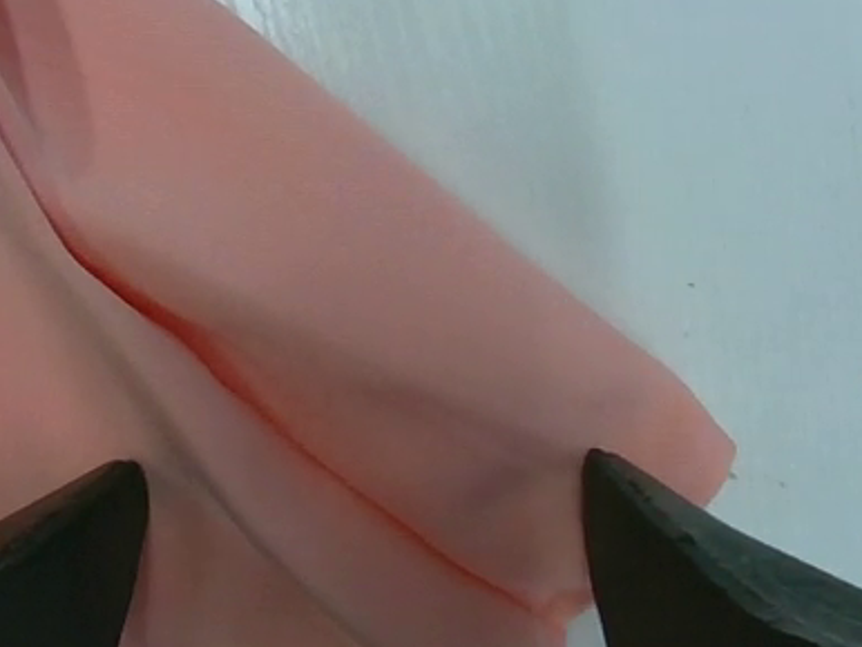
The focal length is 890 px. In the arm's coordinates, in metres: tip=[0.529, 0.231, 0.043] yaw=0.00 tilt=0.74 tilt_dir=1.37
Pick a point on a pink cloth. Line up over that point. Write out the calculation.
Pink cloth: pixel (23, 224)
Going straight down, the gripper lands at: (362, 477)
Error right in the picture ≈ -0.049 m
Error up in the picture ≈ 0.043 m
Picture right, in the arm's axes = (cos(yaw), sin(yaw)) = (cos(0.00), sin(0.00)) = (1.000, 0.000)
Picture up, in the arm's axes = (-sin(yaw), cos(yaw)) = (0.000, 1.000)
Move = error right × picture right + error up × picture up = -0.049 × (1.000, 0.000) + 0.043 × (0.000, 1.000) = (-0.049, 0.043) m
New position = tip + move = (0.529, 0.231) + (-0.049, 0.043) = (0.480, 0.274) m
Distance to move = √((-0.049)² + 0.043²) = 0.065 m
Already lined up (within 0.02 m)? 0.065 ≥ 0.02, so no
